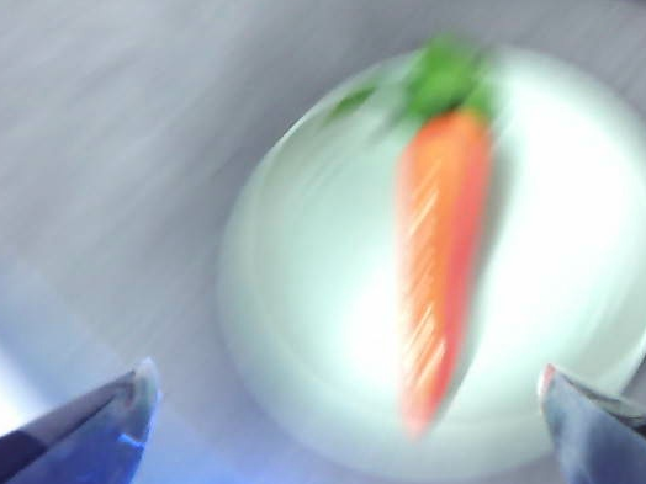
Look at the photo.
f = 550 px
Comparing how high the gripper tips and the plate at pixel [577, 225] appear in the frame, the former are lower.
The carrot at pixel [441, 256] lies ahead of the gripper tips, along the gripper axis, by 11.0 cm.
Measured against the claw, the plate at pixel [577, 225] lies right.
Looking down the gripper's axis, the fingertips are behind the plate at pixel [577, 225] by 12.9 cm.
